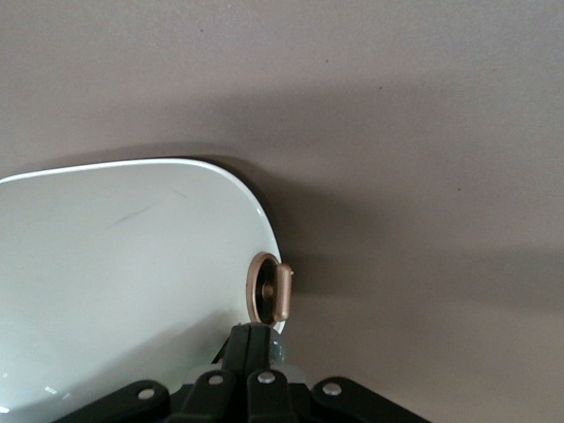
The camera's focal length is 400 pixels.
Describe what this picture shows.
A glossy white object with a rounded corner and a round copper-coloured fitting sits against a plain beige-grey surface, with a black gripper at the bottom edge.
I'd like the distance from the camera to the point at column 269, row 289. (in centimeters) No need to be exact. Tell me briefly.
About 20cm from the camera.
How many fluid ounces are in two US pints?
32 fluid ounces
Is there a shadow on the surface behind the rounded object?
Yes, a soft shadow falls across that surface.
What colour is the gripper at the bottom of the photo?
The gripper is black.
